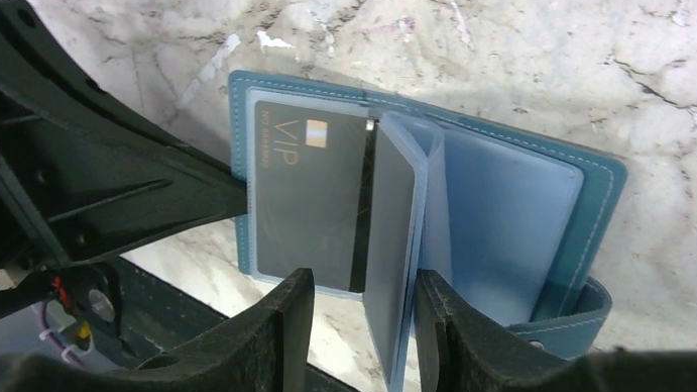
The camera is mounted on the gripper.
Give the depth of the dark VIP card at (311, 150) relative to the camera. (in millimetres) Tell me briefly.
About 182 mm.
what's the side-to-side gap from the fingers to the dark VIP card at (311, 150)
(in millimetres) Tell me briefly.
Roughly 23 mm left.
